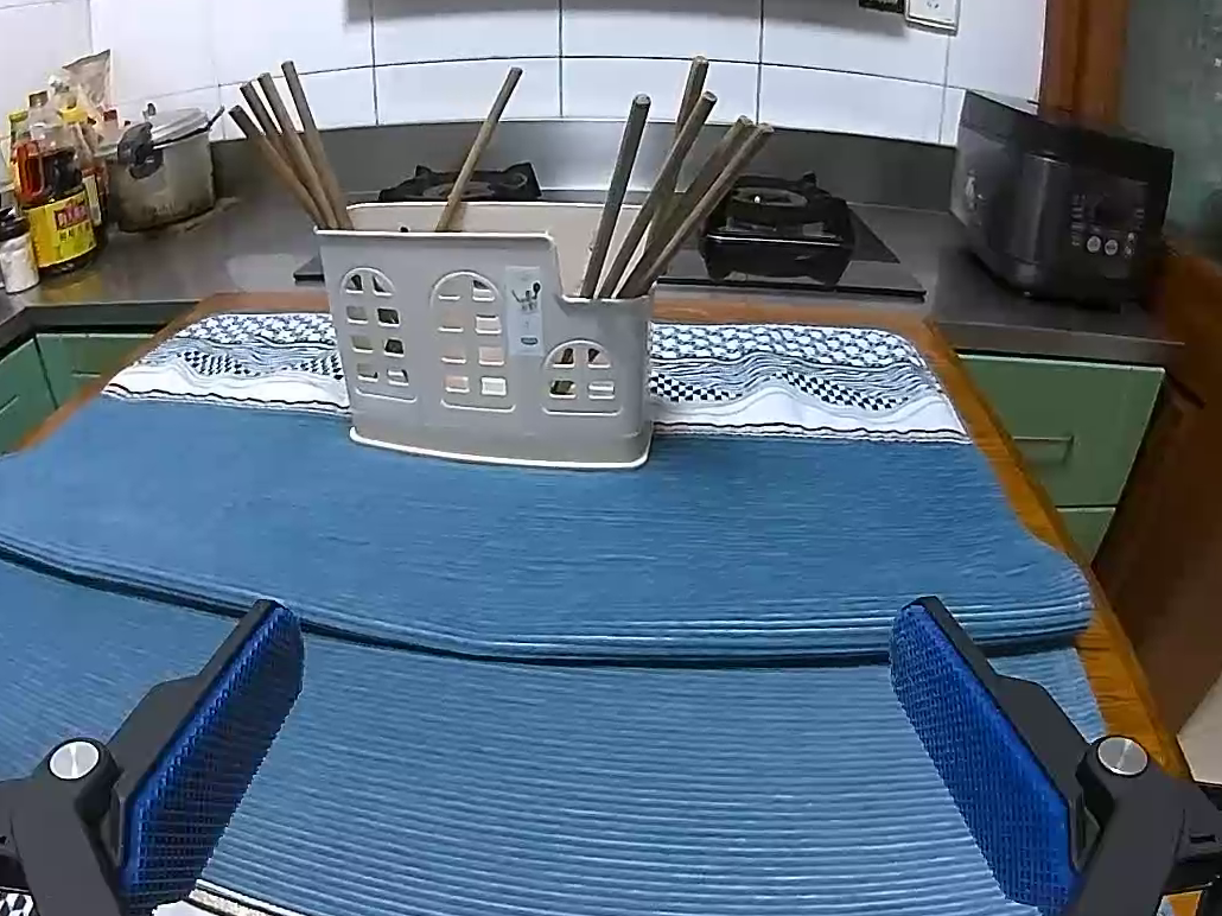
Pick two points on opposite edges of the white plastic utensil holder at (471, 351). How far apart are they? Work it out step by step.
True span: about 15.5 cm
Opposite edges: (485, 203), (485, 460)
Apparent span = 460 - 203 = 257 px
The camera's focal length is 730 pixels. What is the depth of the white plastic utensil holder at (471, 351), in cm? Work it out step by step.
Distance = focal length * true span / apparent span = 730 * 15.5 / 257 = 44.0 cm
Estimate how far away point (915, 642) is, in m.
0.102
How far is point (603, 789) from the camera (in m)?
0.251
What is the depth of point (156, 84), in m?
1.155
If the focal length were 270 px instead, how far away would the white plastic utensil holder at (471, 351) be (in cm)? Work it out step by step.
Distance = focal length * true span / apparent span = 270 * 15.5 / 257 = 16.3 cm
